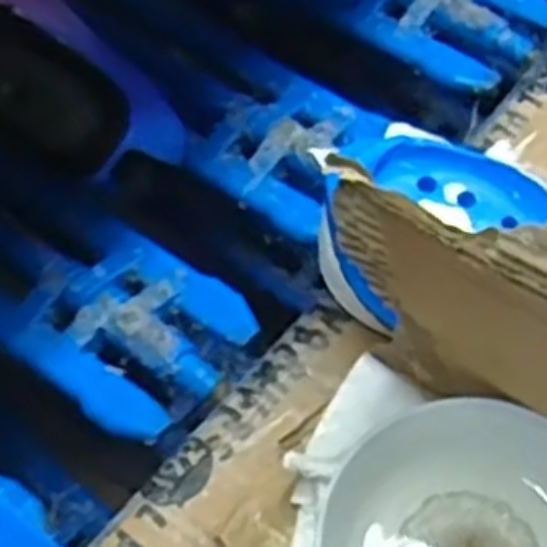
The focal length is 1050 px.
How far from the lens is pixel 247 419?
1.538 feet

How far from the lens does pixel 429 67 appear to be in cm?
63.1

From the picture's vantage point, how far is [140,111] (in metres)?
0.60

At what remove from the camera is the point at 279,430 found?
461 millimetres

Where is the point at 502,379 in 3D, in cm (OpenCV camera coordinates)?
(8.4, 3.9, 38.1)

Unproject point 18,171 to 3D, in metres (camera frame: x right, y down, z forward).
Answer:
(-0.131, -0.053, 0.563)

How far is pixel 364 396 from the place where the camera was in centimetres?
44.8

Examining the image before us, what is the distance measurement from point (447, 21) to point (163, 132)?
0.620 ft

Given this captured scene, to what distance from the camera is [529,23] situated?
0.65m

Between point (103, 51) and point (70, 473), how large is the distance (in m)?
0.29

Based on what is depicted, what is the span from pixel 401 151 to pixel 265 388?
12.3 cm

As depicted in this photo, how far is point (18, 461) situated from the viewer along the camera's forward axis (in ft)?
2.34

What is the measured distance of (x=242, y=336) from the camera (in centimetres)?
54.0

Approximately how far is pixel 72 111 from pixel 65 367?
13.2cm

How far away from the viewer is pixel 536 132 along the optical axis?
54.6cm

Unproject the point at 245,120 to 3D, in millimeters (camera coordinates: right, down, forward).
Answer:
(-15, -88, 611)
